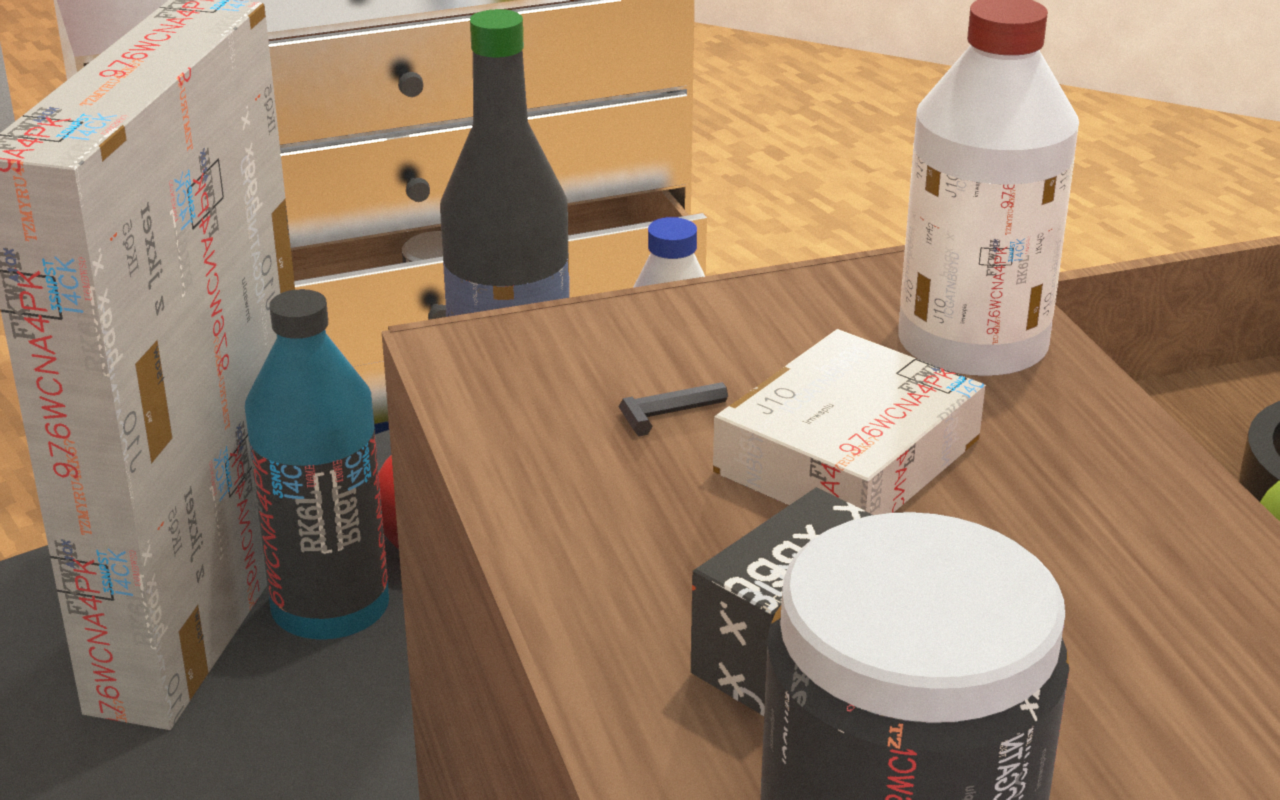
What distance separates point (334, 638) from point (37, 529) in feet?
4.572

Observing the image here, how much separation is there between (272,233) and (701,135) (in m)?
2.323

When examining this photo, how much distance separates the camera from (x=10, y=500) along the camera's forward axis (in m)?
2.420

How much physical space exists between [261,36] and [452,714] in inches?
15.98

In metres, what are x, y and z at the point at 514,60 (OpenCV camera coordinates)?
(-0.071, -0.192, 1.089)

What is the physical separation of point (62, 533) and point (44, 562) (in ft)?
0.646

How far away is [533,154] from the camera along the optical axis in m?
1.119

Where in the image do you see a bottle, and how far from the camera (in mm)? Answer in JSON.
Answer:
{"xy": [988, 200], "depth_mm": 762}

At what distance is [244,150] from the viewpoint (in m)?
1.025

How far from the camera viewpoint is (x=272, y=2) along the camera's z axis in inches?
83.21

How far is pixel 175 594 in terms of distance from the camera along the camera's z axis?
1014mm

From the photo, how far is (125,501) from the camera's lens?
37.42 inches

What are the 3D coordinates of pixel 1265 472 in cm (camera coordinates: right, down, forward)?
(27.9, 3.2, 86.1)

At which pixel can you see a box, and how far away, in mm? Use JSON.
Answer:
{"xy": [848, 426], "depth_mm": 722}

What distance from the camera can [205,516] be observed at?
1038mm

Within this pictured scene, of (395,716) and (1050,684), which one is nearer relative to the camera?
(1050,684)

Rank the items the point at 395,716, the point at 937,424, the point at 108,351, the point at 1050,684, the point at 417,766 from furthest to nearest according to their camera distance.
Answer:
the point at 395,716
the point at 417,766
the point at 108,351
the point at 937,424
the point at 1050,684

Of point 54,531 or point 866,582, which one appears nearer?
point 866,582

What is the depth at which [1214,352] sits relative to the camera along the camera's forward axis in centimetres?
97.6
